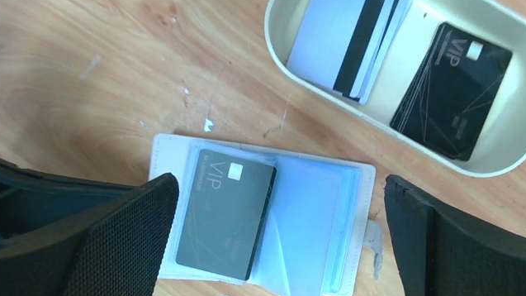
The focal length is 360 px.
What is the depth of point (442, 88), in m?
0.251
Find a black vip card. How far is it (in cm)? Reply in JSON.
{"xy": [443, 111], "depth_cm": 25.2}
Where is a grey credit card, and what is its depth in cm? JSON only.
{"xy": [233, 180], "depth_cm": 24.4}
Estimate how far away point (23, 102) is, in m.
0.254
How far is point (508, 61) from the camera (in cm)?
25.1
